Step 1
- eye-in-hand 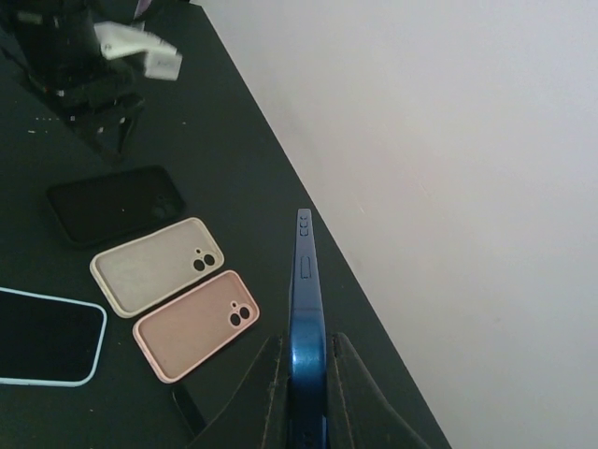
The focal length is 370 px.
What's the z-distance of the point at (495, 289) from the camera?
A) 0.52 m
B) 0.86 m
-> A
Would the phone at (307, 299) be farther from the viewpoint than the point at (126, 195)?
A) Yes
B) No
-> B
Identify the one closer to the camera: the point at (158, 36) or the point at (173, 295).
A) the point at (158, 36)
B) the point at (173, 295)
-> B
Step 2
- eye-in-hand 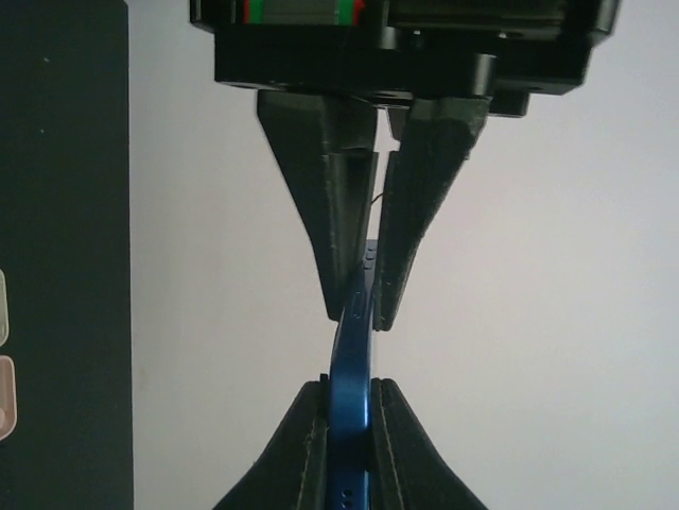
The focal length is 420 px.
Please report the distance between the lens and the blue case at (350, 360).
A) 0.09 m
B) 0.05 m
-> A
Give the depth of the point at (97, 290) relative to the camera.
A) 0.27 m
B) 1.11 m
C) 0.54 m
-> C
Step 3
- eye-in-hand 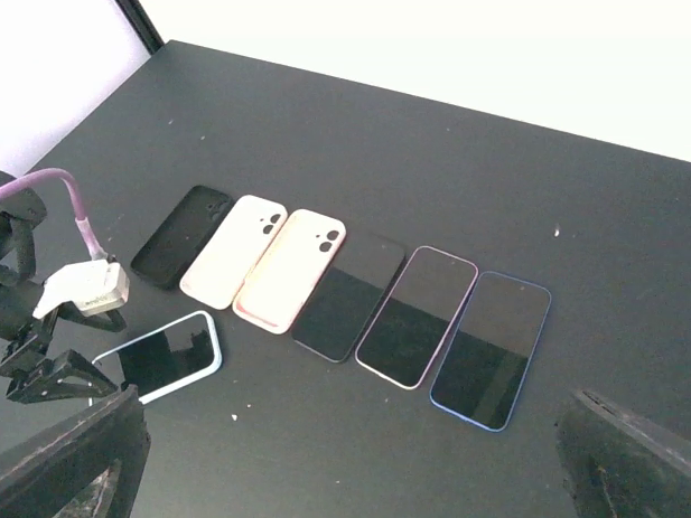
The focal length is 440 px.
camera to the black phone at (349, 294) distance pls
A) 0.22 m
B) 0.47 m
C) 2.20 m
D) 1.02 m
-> B
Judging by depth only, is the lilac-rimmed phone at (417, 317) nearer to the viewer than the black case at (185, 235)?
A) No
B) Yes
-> B
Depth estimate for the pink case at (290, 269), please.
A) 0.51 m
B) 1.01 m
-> A
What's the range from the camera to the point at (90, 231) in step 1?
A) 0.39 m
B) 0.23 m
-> A
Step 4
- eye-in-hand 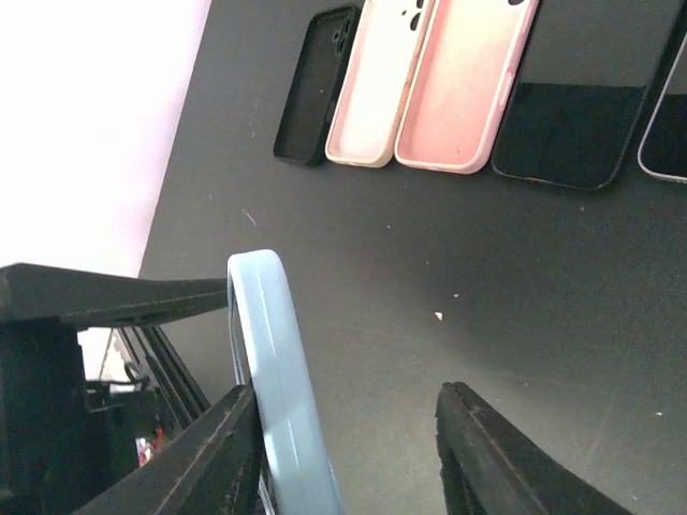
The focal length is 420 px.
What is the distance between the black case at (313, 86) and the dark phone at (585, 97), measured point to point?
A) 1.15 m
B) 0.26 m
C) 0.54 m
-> B
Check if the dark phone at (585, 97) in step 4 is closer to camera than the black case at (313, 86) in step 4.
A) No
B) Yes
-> B
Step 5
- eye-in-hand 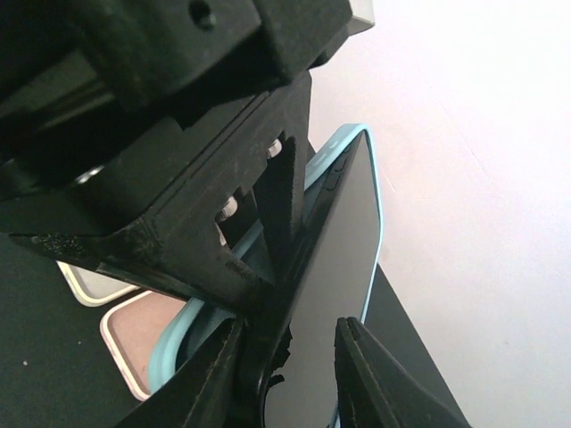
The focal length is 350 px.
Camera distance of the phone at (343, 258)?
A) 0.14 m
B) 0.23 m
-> A
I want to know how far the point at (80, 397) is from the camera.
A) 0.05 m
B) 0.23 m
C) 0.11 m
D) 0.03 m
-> B
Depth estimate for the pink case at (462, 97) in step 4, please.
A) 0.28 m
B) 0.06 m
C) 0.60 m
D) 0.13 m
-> A
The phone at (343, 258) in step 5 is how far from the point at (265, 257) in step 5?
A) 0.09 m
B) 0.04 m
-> B
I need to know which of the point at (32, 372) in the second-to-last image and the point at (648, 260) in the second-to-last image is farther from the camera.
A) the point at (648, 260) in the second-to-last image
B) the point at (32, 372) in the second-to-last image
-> A
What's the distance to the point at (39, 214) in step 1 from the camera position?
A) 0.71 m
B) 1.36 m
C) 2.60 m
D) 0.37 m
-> D
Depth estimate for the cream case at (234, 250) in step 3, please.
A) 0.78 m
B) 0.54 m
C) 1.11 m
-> B
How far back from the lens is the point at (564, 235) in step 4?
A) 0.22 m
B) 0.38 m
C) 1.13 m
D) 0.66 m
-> A
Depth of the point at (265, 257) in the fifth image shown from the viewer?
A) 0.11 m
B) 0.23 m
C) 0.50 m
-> A
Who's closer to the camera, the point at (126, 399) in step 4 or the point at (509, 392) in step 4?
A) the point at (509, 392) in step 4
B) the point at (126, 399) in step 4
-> A
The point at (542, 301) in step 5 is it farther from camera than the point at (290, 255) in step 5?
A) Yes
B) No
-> A
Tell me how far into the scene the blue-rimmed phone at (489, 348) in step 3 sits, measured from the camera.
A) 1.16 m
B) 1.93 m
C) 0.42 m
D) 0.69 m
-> C
